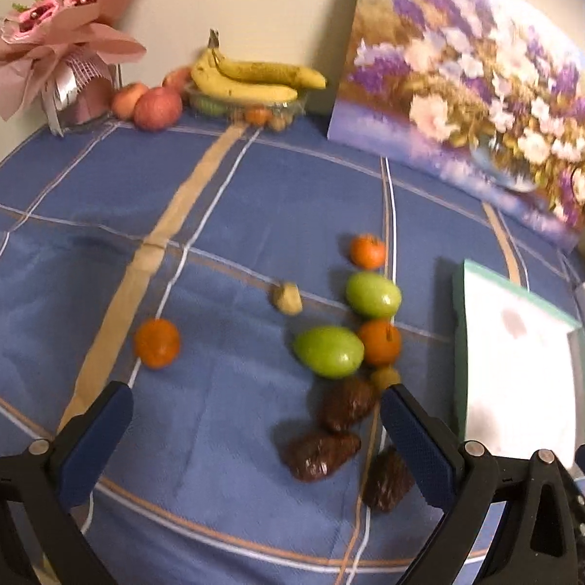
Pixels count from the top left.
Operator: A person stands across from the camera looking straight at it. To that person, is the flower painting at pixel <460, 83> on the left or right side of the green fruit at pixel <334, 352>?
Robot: Left.
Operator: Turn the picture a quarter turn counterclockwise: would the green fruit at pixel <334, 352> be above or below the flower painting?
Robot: Below.
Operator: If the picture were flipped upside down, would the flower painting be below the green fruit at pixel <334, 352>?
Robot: Yes.
